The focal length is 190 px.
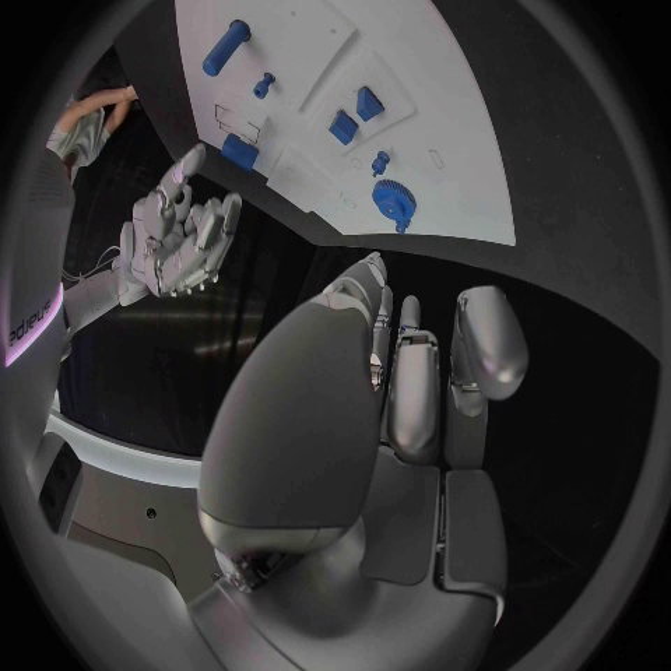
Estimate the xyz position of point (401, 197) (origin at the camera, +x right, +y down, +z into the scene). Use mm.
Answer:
(80, -136, 198)

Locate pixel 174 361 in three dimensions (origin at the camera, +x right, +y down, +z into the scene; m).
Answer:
(-0.943, 0.113, 0.848)

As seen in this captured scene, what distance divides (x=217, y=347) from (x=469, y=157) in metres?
1.233

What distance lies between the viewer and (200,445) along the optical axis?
1.104m

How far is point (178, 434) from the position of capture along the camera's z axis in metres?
0.964

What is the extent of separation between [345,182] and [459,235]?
0.172 m

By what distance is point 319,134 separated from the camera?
0.165 metres

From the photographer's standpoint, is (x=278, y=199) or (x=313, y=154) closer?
(x=313, y=154)

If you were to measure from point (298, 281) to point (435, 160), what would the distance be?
1110 millimetres

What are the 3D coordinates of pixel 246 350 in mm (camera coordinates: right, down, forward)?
(-578, 66, 1129)

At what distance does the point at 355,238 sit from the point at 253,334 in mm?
909

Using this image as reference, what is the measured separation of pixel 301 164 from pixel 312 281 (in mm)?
759

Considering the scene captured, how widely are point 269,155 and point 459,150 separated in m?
0.281

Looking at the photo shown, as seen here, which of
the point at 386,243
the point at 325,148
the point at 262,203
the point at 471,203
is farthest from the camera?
the point at 262,203

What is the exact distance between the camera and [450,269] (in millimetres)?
300

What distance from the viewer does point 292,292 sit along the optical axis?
1.187 m

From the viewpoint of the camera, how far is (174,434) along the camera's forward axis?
944 mm

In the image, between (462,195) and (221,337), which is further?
(221,337)

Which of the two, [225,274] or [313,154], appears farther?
[225,274]

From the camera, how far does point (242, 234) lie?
2.886 ft

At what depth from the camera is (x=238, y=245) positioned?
0.891 meters

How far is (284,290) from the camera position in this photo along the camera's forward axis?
1148 millimetres

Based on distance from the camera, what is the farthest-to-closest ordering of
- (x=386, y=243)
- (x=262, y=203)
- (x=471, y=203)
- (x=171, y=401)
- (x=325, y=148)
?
(x=171, y=401) → (x=262, y=203) → (x=386, y=243) → (x=325, y=148) → (x=471, y=203)
